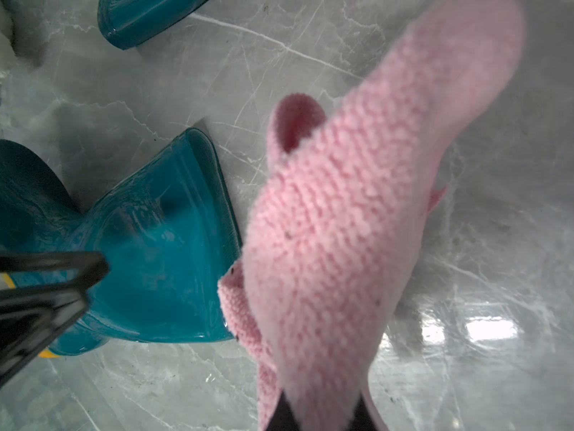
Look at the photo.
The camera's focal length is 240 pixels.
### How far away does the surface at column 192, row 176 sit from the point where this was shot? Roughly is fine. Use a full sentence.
The surface at column 192, row 176 sits 20 cm from the camera.

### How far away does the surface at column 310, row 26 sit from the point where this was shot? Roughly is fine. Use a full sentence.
The surface at column 310, row 26 sits 18 cm from the camera.

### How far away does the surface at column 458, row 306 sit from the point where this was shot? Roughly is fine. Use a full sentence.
The surface at column 458, row 306 sits 15 cm from the camera.

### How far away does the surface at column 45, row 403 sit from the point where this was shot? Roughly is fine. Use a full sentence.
The surface at column 45, row 403 sits 44 cm from the camera.

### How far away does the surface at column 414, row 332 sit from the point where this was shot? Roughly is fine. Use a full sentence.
The surface at column 414, row 332 sits 16 cm from the camera.

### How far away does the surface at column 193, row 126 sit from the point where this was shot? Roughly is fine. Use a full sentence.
The surface at column 193, row 126 sits 24 cm from the camera.

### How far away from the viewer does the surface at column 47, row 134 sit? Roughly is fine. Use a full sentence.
Relative to the camera, the surface at column 47, row 134 sits at a depth of 38 cm.

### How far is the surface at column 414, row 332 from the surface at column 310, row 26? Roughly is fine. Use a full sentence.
From the surface at column 414, row 332 to the surface at column 310, row 26 it is 22 cm.

